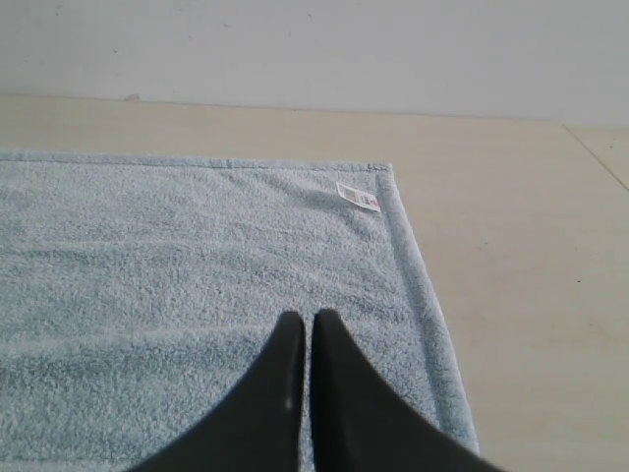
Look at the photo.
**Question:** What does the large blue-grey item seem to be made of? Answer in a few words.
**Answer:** Soft terry cloth fabric

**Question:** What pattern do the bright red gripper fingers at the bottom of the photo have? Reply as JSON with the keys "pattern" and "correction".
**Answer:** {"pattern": null, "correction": "The gripper fingers are black, not bright red, and no pattern is visible on them."}

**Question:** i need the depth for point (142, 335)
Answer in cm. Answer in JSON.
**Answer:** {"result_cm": 32.5}

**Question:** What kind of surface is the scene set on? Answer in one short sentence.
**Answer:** It is a flat, light tan tabletop with a pale wall behind it.

